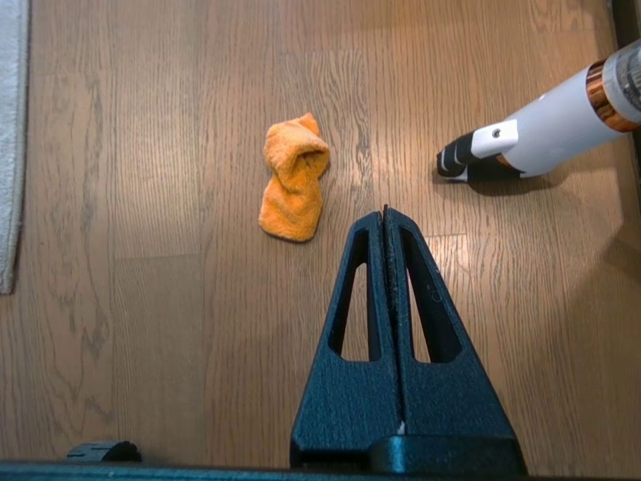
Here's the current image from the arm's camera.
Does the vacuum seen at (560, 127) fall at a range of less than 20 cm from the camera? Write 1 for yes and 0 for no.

0

